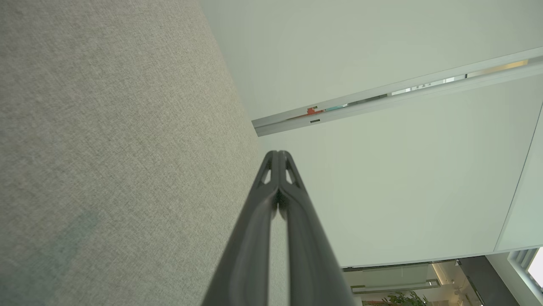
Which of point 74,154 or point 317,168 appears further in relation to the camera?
point 317,168

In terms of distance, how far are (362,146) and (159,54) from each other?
2.444 ft

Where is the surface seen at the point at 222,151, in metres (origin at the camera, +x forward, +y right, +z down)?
(0.291, -0.069, 0.008)

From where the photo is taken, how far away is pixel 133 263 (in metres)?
0.149

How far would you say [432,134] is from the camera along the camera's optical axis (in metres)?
0.731

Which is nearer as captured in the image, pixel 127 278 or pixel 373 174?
pixel 127 278

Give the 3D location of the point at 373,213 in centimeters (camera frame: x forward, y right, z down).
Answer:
(96.1, 47.3, 31.4)

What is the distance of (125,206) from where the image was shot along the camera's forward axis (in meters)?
0.151

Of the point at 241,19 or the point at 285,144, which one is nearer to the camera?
the point at 241,19

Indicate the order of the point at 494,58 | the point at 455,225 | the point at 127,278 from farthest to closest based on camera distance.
the point at 455,225
the point at 494,58
the point at 127,278

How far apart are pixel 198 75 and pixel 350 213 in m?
0.942

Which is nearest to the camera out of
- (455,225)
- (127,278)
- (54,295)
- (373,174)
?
(54,295)

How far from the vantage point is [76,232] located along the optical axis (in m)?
0.121

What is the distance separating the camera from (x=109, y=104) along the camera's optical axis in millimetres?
154

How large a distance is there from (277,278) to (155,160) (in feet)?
1.060

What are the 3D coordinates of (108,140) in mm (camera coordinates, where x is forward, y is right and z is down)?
(148, -119, -4)

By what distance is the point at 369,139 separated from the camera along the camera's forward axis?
771mm

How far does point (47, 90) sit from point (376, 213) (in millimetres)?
1106

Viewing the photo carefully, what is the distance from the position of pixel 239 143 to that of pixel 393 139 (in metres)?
0.649

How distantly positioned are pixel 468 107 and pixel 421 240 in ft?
2.297

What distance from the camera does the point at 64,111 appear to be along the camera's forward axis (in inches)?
4.94

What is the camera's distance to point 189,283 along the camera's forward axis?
0.191 m

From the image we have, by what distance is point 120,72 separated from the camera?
168 mm
